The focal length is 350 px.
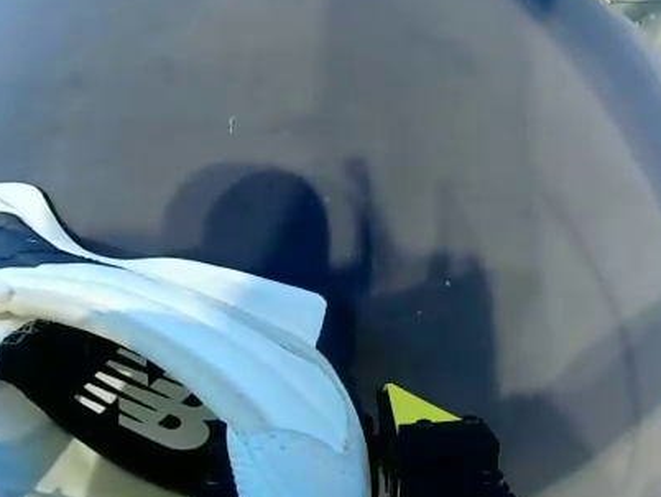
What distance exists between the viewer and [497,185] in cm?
15.9

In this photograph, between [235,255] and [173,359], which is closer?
[173,359]

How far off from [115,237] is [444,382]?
16.8 cm

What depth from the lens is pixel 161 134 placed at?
14.1cm

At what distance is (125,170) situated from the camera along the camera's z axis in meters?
0.138

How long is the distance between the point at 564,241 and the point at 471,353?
0.084m

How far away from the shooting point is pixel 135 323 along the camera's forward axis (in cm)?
6.5

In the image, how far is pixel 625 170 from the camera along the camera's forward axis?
0.173m

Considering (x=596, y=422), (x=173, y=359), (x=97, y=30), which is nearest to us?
(x=173, y=359)

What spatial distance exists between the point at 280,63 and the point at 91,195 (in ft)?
0.359

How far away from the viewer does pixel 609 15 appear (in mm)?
183

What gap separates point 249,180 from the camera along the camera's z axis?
14.5cm

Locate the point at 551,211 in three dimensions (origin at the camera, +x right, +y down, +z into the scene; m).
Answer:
(0.121, -0.021, 0.162)

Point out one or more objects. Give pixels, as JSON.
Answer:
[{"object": "dark insole", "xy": [112, 402]}]

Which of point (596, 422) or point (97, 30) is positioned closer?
point (97, 30)

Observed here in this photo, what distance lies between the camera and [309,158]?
0.148 meters

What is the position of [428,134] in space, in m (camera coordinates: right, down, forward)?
(0.046, -0.055, 0.155)

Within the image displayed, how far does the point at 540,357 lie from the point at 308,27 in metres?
0.214
